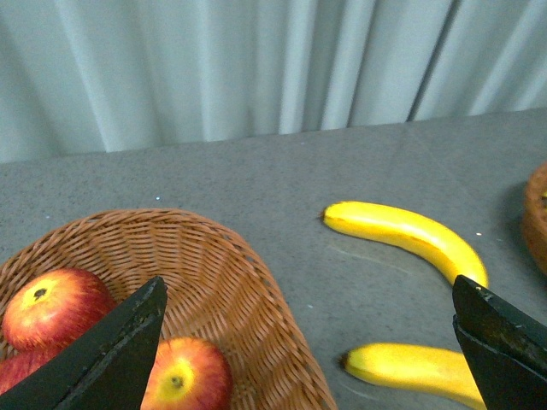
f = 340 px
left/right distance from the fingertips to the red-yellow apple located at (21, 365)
Best guess: 16.3 cm to the left.
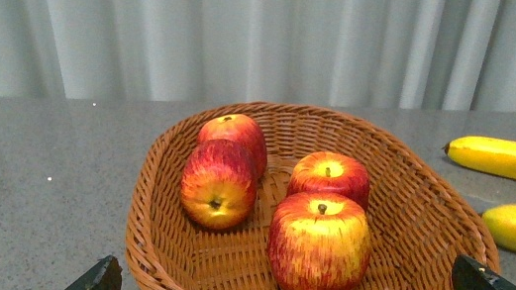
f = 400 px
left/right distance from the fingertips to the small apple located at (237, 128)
Best guess: 1.5 cm to the left.
